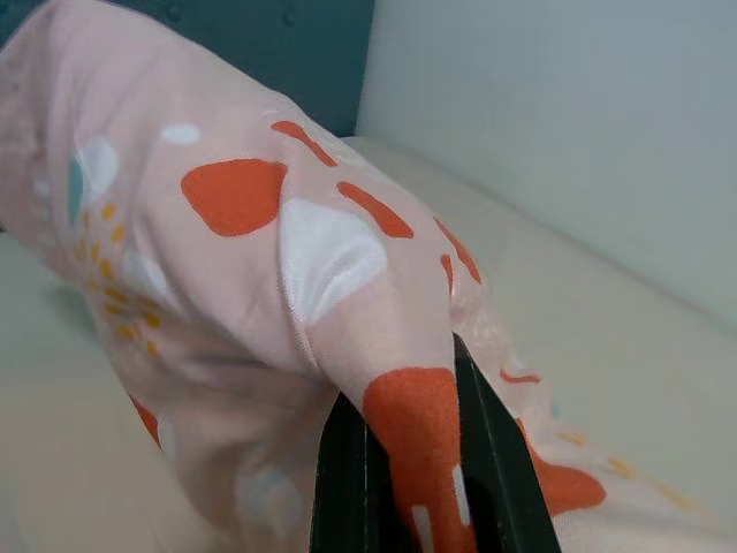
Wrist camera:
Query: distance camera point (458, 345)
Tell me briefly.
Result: Close to 75 mm.
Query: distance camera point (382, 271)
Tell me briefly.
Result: Close to 80 mm.
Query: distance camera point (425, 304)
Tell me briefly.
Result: Close to 78 mm.
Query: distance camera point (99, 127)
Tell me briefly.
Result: Close to 153 mm.
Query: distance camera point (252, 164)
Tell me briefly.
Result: Close to 118 mm.
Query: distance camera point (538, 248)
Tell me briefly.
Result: Close to 888 mm.
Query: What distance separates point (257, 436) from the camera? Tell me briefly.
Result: About 119 mm from the camera.
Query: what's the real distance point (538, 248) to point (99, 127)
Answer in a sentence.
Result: It's about 842 mm.
